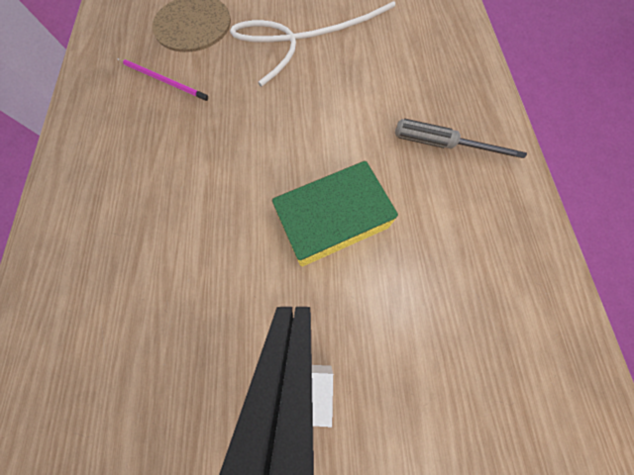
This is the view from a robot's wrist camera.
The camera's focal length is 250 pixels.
How far to go forward till I'm level with the pencil at <164, 79> (inches)? Number only. 11.1
How far do I need to slide sideways to line up with the pencil at <164, 79> (inches)? left 7.0
In the wrist camera image, what side-to-side and up-down translation aligns the tool tip with the coaster at <191, 25> (inches)? left 6.4, up 7.1
Is the gripper currently to the right of the screwdriver at <445, 138>, so that it must move left? True or false? false
Operator question: is the point at <344, 264> to the gripper's left in this view? True or false? false
